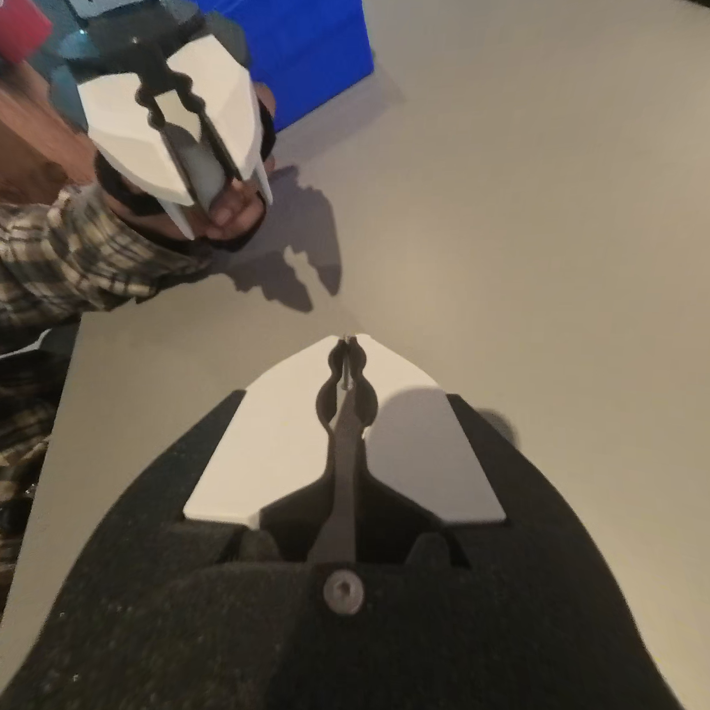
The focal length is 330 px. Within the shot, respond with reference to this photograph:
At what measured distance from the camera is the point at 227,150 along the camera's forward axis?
123 millimetres

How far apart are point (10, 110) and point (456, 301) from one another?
76.8 centimetres

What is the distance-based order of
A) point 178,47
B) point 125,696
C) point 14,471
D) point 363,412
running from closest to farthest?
point 125,696 < point 363,412 < point 178,47 < point 14,471

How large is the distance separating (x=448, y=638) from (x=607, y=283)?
0.614 ft

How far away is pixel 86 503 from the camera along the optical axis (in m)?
0.233

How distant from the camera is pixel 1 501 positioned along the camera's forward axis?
0.287 m

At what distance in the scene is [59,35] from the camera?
192.9 centimetres

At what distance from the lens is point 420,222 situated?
0.239 meters

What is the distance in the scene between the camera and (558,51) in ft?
0.872

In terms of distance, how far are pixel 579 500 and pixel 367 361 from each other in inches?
4.25

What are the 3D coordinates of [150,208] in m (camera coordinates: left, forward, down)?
(0.118, 0.190, -0.084)

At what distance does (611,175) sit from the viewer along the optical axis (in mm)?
200

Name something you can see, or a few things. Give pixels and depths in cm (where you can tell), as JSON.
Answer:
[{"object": "thin metal screw", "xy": [347, 366]}, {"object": "grey table", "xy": [550, 225], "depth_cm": 20.0}]

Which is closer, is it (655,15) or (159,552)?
(159,552)

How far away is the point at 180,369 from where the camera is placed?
262 millimetres

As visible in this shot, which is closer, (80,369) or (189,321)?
(189,321)

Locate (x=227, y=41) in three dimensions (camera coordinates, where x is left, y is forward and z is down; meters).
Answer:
(0.059, 0.155, -0.144)

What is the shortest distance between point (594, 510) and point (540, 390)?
2.09 inches
